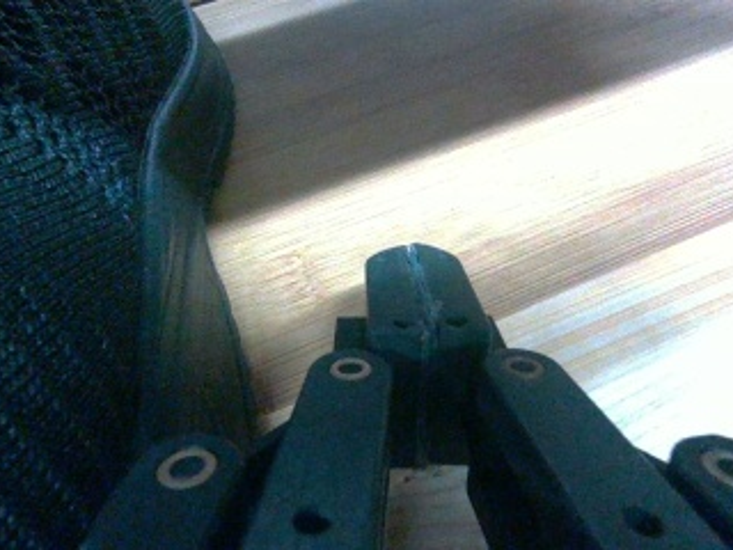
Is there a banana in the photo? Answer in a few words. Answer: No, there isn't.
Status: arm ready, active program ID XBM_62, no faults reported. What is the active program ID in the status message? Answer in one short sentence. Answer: The active program ID is XBM_62.
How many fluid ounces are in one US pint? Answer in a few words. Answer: 16 US fluid ounces
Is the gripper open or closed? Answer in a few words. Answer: It is closed.
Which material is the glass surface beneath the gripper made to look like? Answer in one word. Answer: Wood
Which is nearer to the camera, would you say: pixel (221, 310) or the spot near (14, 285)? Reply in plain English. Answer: Pretty sure it's the spot near (14, 285).
